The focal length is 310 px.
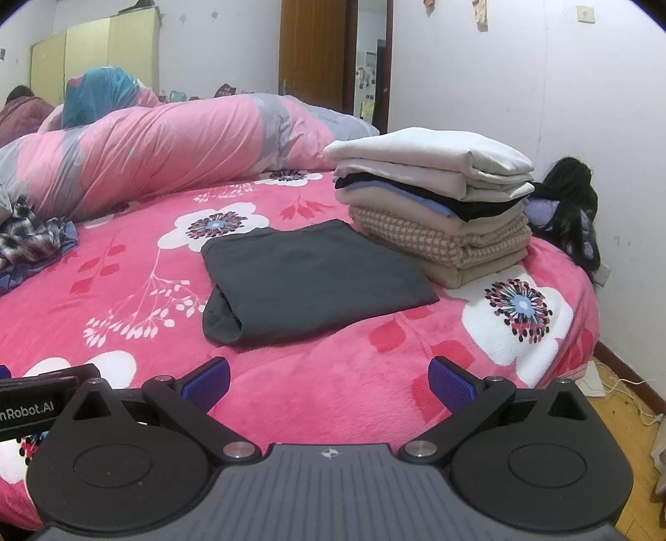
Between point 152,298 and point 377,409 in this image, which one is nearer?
point 377,409

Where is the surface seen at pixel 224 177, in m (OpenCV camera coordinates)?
(-0.317, -0.324, 0.850)

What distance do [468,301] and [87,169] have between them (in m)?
0.895

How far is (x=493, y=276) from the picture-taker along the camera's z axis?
45.3 centimetres

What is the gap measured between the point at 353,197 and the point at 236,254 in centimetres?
22.2

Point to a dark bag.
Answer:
(575, 212)

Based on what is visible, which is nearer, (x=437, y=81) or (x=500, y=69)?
(x=500, y=69)

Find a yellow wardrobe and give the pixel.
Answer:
(96, 54)

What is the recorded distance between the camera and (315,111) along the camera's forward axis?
1.068 meters

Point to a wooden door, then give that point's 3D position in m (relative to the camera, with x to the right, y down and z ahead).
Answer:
(316, 58), at (-0.112, -1.853, 2.041)

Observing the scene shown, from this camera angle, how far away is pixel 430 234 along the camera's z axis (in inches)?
16.35

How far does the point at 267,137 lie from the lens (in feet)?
2.812

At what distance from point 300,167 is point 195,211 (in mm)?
440

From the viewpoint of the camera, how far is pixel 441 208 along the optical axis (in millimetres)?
357

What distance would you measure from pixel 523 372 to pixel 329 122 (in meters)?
1.026

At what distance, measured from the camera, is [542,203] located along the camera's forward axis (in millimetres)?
549

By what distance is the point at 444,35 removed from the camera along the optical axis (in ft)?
3.979

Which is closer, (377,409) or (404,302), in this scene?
(377,409)

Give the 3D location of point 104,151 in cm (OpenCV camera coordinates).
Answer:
(-58.6, -35.1, 59.3)

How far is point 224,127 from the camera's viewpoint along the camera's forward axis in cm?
75.4

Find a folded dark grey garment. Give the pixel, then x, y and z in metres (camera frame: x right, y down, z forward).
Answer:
[308, 275], at (-0.029, -0.015, 0.406)

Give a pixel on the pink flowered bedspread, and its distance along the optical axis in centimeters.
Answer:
(366, 375), 27.6 centimeters
